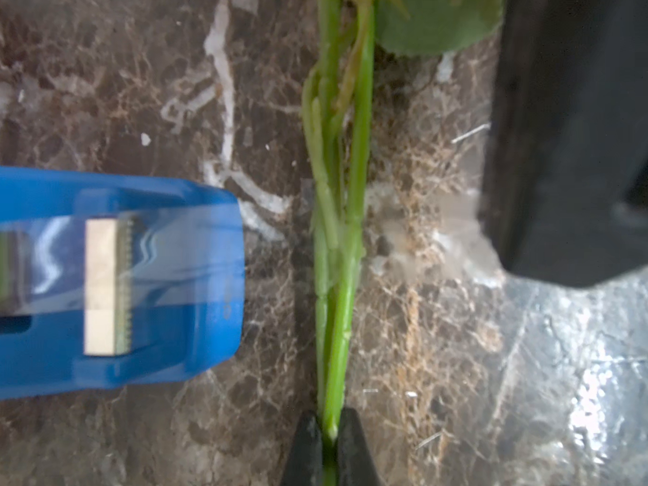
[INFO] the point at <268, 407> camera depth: 10.1 centimeters.
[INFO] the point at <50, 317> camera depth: 7.6 centimeters.
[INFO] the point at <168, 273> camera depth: 7.4 centimeters.
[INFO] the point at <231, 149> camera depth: 10.5 centimeters.
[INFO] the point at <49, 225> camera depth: 7.7 centimeters.
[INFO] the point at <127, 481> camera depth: 10.7 centimeters.
